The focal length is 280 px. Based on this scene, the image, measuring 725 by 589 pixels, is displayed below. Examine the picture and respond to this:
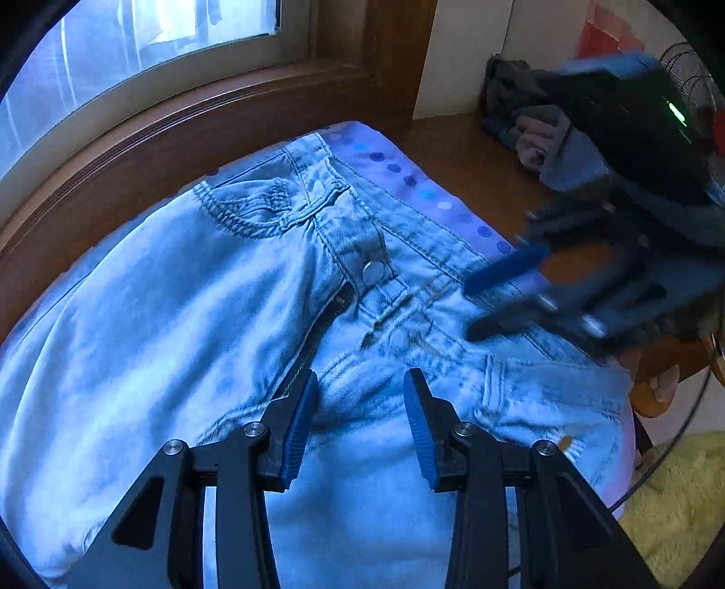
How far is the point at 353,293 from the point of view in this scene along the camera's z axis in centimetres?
14.7

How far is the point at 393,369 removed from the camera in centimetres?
12.9

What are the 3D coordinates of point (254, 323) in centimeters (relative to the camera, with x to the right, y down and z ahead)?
(-5.2, 0.8, 13.0)

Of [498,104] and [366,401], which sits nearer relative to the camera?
[366,401]

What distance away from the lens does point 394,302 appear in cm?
14.7

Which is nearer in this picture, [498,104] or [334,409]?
[334,409]

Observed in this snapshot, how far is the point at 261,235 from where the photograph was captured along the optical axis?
0.149 metres

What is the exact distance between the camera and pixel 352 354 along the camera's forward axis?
133mm

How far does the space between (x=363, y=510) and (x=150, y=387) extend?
119mm

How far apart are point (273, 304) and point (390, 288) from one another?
0.203 feet

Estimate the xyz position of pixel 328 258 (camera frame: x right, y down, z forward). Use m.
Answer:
(-0.017, -0.025, 0.144)

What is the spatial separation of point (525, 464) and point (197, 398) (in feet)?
0.446

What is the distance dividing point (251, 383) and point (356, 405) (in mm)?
49

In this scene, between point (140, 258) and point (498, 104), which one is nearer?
point (140, 258)

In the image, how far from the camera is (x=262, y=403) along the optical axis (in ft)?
0.357

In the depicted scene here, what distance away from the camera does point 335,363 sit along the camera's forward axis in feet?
0.424

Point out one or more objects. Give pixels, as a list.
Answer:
- fan (688, 77)
- wooden table (471, 154)
- lilac dotted cloth (421, 185)

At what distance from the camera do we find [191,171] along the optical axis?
19.6 centimetres
